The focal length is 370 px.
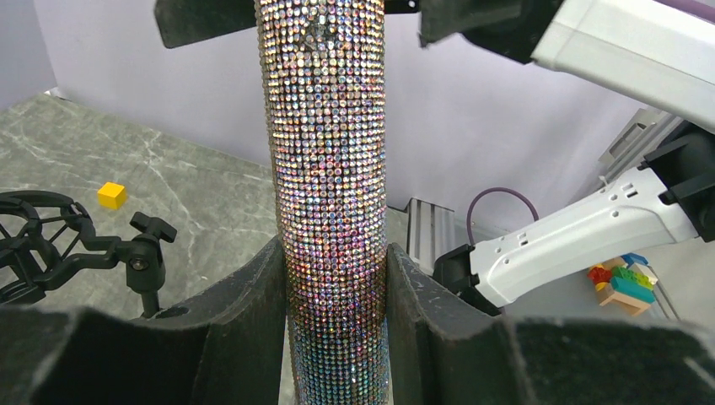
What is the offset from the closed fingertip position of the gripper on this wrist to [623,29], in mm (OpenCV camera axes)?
(177, -129, 81)

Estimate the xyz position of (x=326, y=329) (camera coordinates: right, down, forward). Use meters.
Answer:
(-0.010, 0.041, 0.119)

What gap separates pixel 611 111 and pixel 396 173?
367mm

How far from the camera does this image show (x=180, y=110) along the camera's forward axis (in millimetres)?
677

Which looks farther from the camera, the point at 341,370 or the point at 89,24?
the point at 89,24

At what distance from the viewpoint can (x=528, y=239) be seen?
38.4cm

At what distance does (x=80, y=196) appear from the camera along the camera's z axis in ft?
1.694

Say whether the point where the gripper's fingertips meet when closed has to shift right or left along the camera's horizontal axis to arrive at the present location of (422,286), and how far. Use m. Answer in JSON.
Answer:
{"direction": "right", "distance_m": 0.023}

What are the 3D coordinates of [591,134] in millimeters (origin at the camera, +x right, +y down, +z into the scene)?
(395, -118, 606)

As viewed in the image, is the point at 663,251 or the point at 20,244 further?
the point at 663,251

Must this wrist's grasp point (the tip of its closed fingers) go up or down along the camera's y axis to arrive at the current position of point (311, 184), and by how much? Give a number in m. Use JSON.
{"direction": "up", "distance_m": 0.023}

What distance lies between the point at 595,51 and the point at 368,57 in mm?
216

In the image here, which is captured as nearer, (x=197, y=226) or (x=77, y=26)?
(x=197, y=226)

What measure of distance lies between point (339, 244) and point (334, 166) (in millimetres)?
24

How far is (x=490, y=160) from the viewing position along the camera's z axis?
2.169 feet

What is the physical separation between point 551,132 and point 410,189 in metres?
0.268

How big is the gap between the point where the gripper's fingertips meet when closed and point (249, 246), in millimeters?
422

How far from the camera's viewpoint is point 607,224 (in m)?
0.329

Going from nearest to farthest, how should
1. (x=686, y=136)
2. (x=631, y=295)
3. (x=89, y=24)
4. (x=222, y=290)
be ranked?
(x=222, y=290), (x=686, y=136), (x=89, y=24), (x=631, y=295)

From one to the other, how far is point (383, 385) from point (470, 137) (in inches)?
22.35

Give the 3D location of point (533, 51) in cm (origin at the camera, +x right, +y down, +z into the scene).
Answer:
(11.7, -10.2, 23.9)

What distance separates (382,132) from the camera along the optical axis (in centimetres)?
11.4

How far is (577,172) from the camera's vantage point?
2.144 ft

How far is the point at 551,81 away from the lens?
558 mm

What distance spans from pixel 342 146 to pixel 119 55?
70.4 centimetres

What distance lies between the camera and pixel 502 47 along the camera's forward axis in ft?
0.781

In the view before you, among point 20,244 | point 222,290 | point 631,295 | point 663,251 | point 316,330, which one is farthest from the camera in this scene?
point 663,251
